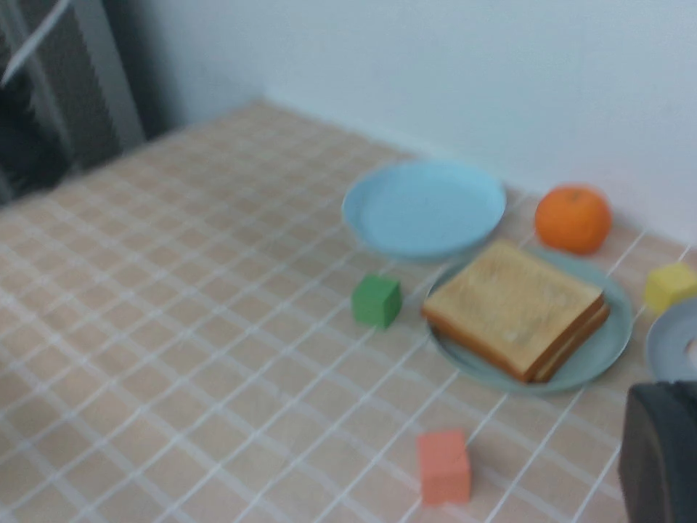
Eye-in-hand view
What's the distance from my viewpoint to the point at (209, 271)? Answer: about 29.4 in
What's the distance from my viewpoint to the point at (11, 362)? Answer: about 26.0 in
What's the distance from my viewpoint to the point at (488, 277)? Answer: about 23.7 in
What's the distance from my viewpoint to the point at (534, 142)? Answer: about 30.0 in
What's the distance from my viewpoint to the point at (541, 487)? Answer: about 18.7 in
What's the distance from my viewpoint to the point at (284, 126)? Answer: about 40.8 in
